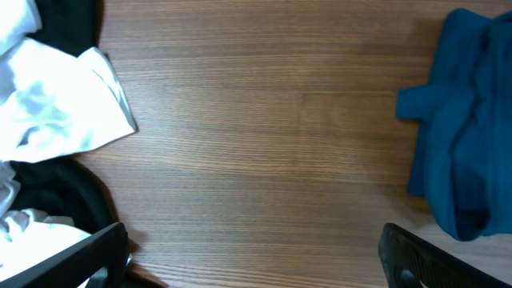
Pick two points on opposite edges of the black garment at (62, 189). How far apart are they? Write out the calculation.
Physical size ≈ 6.7 cm
Edge pixels: (55, 215), (72, 159)
Size in the image = √((72 − 55)² + (215 − 159)²) = 59 px
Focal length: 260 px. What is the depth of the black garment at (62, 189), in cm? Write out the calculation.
Depth = focal length × physical size ÷ size in the image = 260 × 6.7 ÷ 59 = 29.5 cm
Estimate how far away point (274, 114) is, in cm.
31.0
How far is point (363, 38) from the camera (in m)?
0.30
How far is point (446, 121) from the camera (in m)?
0.30
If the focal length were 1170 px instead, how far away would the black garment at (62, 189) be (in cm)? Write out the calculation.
Depth = focal length × physical size ÷ size in the image = 1170 × 6.7 ÷ 59 = 132.9 cm
